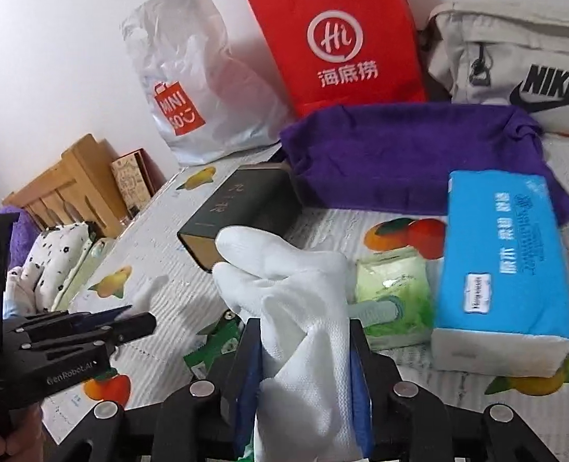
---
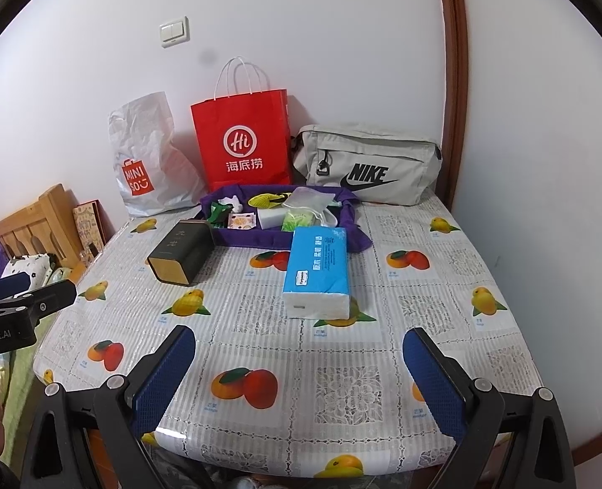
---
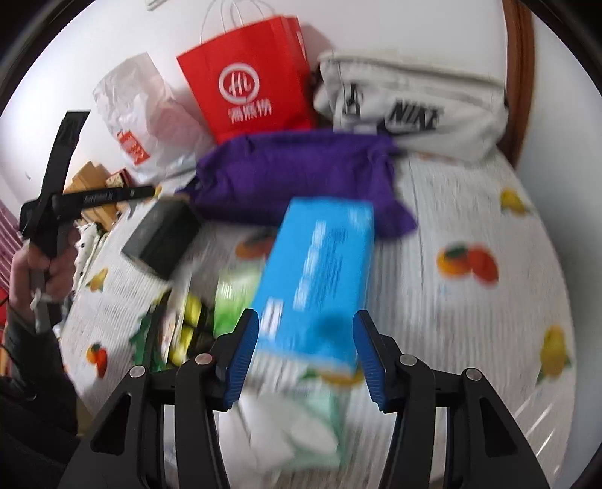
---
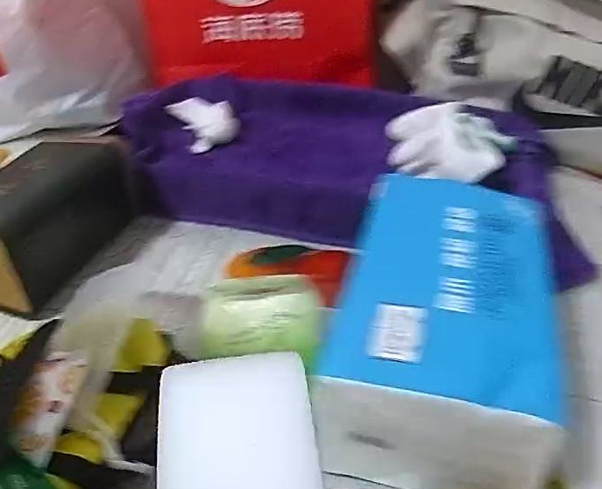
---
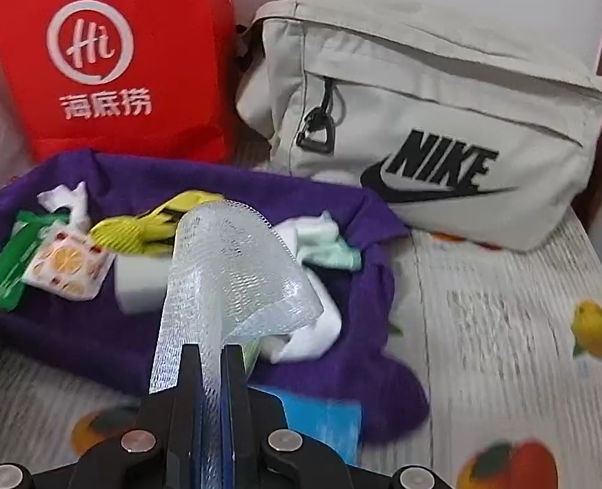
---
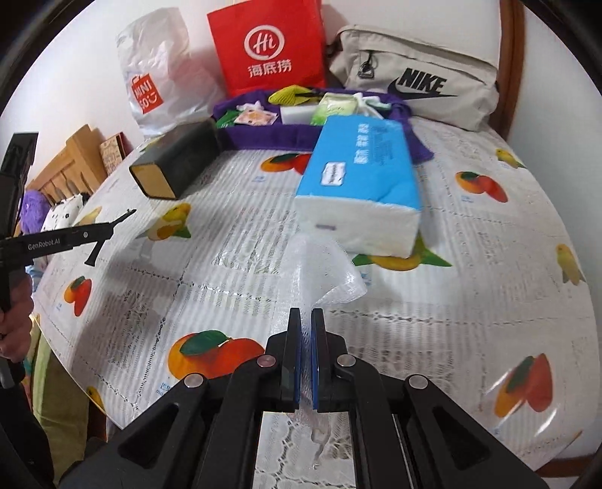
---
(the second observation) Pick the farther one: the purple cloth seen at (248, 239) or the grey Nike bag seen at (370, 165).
grey Nike bag
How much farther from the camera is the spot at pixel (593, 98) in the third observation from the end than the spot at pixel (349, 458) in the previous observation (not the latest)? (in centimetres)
22.6
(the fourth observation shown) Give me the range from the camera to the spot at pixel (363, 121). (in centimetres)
48.9
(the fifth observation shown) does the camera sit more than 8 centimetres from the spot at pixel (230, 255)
Yes
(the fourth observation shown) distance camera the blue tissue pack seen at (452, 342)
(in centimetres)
17.8
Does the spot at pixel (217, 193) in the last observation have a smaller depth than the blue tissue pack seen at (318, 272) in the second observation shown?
Yes
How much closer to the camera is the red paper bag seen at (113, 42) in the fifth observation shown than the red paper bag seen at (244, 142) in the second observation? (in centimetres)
28.2
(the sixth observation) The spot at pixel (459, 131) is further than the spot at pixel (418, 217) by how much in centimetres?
18.6
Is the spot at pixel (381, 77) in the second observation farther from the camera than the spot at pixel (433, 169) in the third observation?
Yes
